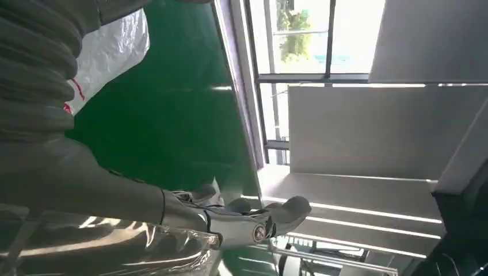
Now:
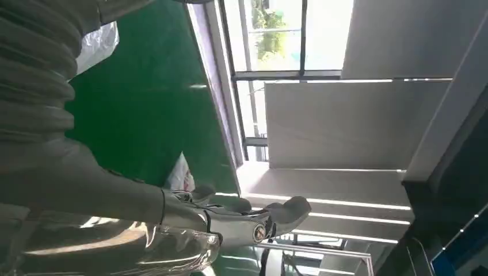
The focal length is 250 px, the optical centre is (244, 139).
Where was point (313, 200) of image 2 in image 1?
[334, 207]
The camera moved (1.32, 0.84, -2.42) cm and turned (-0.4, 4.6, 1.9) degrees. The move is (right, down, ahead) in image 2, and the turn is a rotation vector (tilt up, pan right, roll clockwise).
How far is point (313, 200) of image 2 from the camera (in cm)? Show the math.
Same point in image 1: (334, 207)
Lens distortion: small
With the camera's turn undone = (334, 207) rotated by (0.4, -4.6, -1.9) degrees = (314, 201)
Parallax in x = 314 - 313 = 1 px, too small to triangulate
Depth by eye: about 377.5 cm
